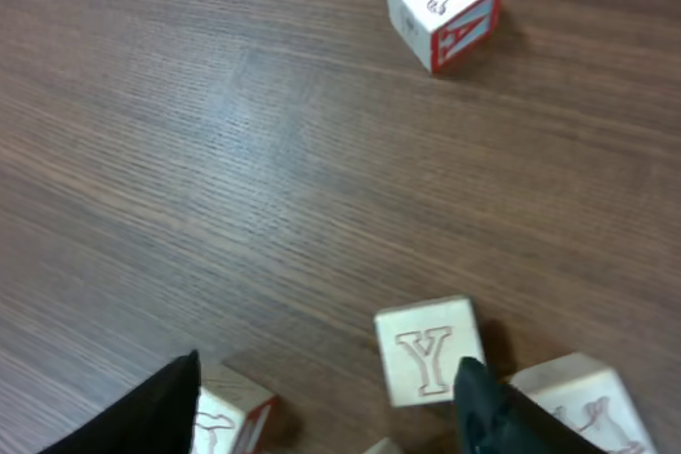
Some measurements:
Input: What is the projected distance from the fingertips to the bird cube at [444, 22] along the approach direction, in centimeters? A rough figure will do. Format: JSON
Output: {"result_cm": 9}
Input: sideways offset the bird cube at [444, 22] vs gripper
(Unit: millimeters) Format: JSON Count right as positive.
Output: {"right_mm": 40}
